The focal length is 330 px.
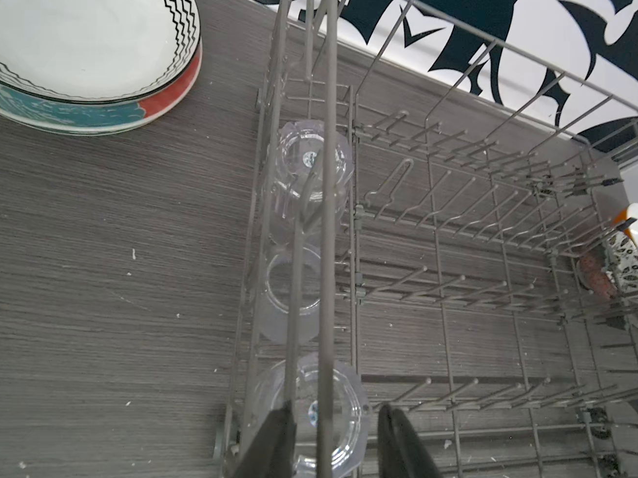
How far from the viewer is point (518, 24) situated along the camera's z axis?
508mm

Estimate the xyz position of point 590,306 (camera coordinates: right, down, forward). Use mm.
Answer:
(432, 100, 500)

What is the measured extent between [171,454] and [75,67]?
0.343 metres

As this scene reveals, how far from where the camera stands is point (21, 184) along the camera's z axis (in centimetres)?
29.7

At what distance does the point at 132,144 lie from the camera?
34.3 centimetres

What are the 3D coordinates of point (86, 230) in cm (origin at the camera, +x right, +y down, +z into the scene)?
(-20.8, -0.7, 30.2)

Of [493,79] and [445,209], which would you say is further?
[493,79]

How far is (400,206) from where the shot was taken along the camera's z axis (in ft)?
1.438

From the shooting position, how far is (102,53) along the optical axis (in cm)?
34.0

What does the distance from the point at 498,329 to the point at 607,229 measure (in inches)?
11.25

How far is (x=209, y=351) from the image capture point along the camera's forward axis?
0.302 m

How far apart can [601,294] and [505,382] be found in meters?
0.265

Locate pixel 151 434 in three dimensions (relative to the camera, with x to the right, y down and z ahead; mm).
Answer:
(-135, 149, 267)

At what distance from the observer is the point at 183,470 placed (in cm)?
26.5

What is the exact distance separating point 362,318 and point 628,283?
458 mm

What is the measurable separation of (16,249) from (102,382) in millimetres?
126

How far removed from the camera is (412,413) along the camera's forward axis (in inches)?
13.55

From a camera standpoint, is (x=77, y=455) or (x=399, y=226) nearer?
(x=77, y=455)

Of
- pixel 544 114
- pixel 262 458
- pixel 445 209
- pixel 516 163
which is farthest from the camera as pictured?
pixel 544 114

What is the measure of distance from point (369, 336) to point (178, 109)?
318 millimetres

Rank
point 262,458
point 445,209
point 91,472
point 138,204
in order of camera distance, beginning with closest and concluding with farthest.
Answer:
point 262,458 < point 91,472 < point 138,204 < point 445,209

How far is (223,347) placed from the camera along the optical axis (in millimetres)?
307

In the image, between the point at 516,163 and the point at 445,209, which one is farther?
the point at 516,163
